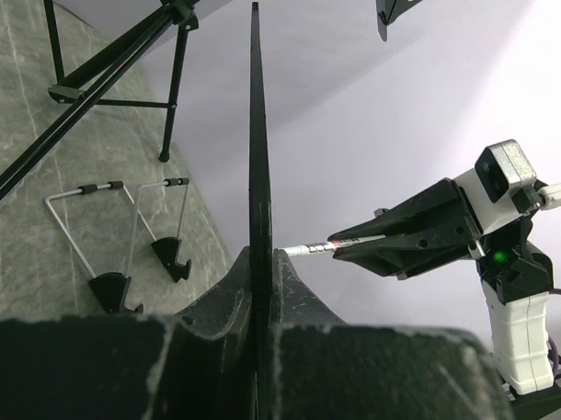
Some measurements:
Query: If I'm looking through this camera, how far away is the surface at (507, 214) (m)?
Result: I'd say 0.307 metres.
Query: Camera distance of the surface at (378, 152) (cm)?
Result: Somewhere near 78.6 centimetres.
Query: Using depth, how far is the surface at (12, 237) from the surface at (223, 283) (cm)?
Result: Looks like 32.9 centimetres.
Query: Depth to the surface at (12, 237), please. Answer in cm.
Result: I'd say 33.3 centimetres.
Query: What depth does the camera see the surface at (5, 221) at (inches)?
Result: I'd say 13.2 inches.
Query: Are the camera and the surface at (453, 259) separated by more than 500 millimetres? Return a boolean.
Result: false
